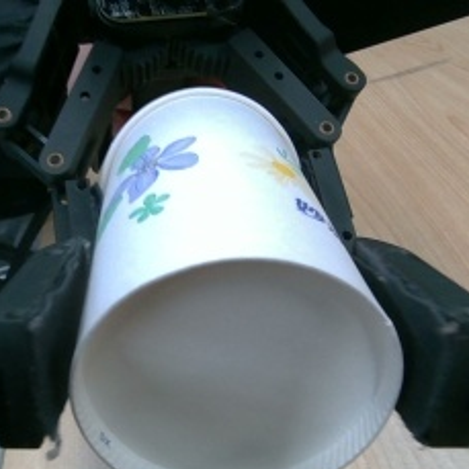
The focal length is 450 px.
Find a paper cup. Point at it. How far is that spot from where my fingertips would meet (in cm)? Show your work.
Where the fingertips would meet: at (216, 271), depth ≈ 11.2 cm
Paper cup: at (238, 373), depth ≈ 7.2 cm
Ahead = object depth - fingertip depth = 7.2 - 11.2 = -4.0 cm
Right of the fingertips ≈ 0.0 cm
Down from the fingertips ≈ 1.4 cm
Straight-line distance = √(ahead² + right² + down²) = √((-4.0)² + 0.0² + 1.4²) = 4.2 cm
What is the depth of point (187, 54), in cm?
15.4
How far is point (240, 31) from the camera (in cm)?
15.3
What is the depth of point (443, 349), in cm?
6.7
